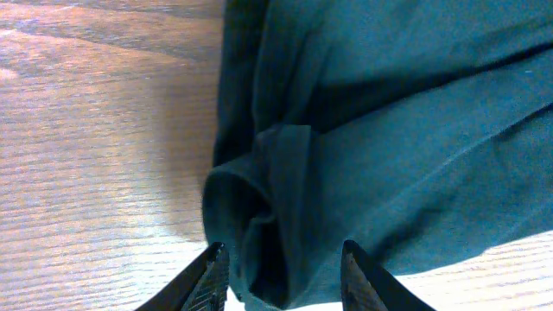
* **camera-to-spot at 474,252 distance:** 0.146 m
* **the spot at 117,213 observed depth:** 0.132 m
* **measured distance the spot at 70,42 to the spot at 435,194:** 0.189 m
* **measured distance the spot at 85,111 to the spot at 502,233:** 0.216 m
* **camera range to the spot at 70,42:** 0.126 m
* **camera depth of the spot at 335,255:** 0.136 m
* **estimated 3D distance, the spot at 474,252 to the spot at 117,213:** 0.182 m
